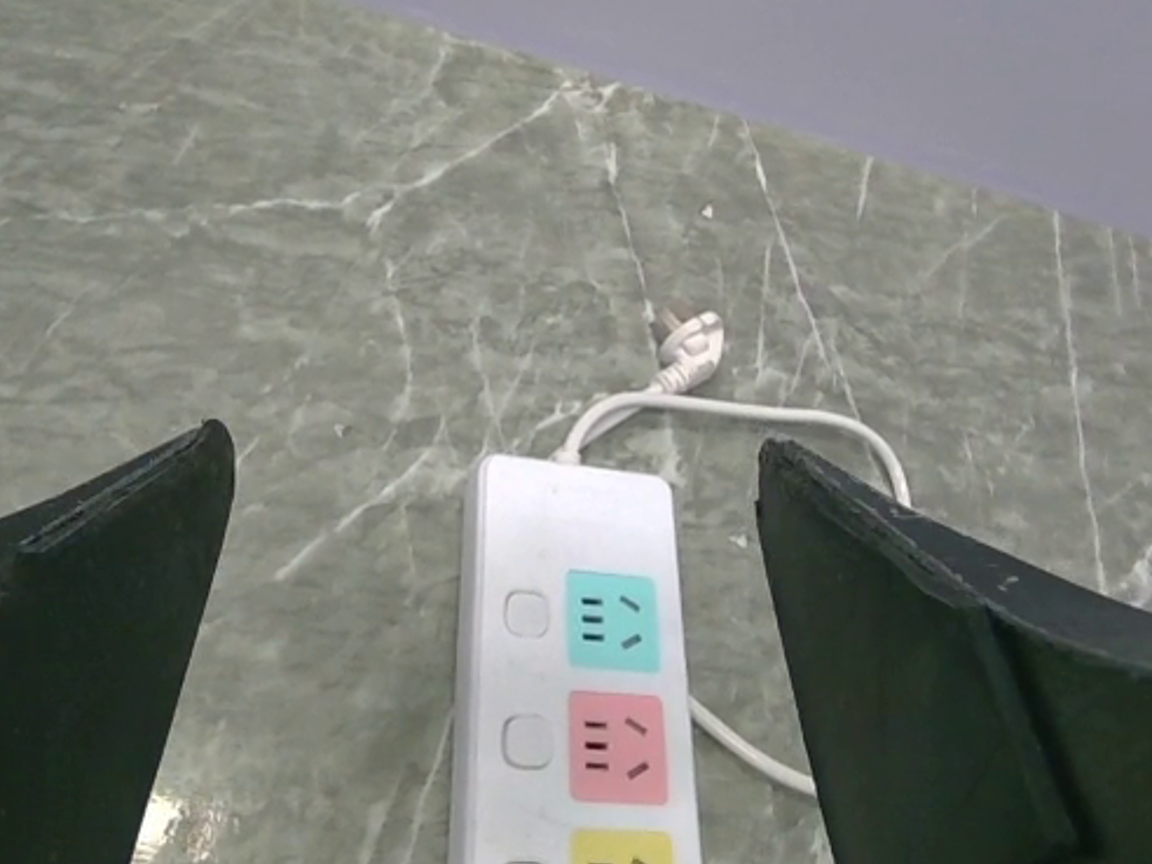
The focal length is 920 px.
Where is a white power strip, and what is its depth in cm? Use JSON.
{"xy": [574, 797], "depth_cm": 28.8}
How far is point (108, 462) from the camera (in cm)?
33.6
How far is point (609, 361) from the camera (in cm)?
43.5
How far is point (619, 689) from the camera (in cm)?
31.1
